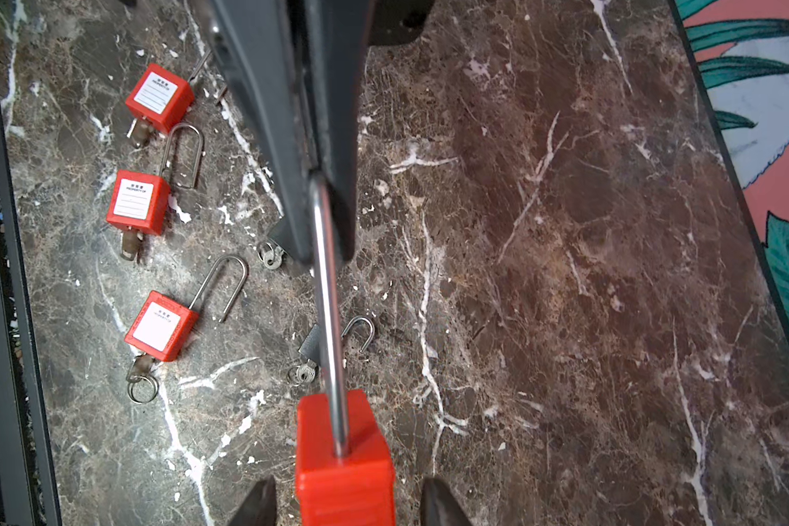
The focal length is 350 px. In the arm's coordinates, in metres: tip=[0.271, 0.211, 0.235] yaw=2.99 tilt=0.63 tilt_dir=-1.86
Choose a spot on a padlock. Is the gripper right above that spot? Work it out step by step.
Padlock: pixel (160, 98)
Where the gripper would land: (341, 498)
Error right in the image ≈ -0.143 m
Error up in the image ≈ 0.250 m
Image right, in the arm's axes = (cos(yaw), sin(yaw)) = (cos(2.99), sin(2.99)) = (-0.989, 0.151)
Image up, in the arm's axes = (-sin(yaw), cos(yaw)) = (-0.151, -0.989)
Move = error right × image right + error up × image up = -0.143 × (-0.989, 0.151) + 0.250 × (-0.151, -0.989) = (0.104, -0.269) m
Target = tip + move = (0.271, 0.211) + (0.104, -0.269) = (0.375, -0.058) m
Length of the move = √(0.104² + (-0.269)²) = 0.288 m
Lined up (within 0.02 m)? 0.288 ≥ 0.02, so no
